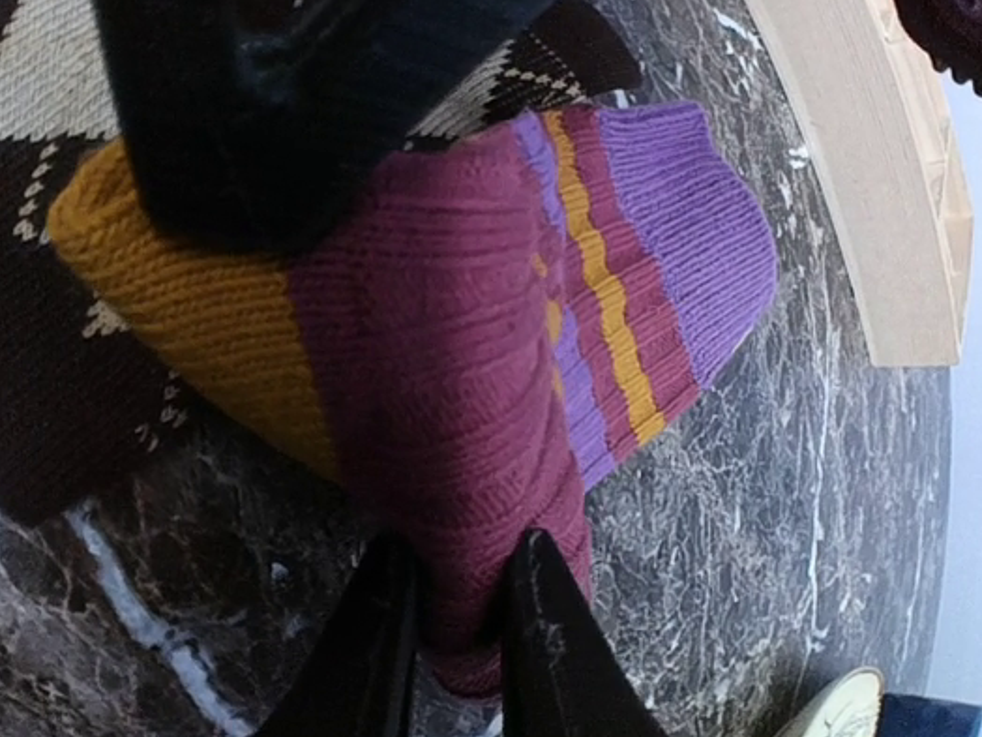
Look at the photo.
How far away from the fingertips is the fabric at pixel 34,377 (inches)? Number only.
2.6
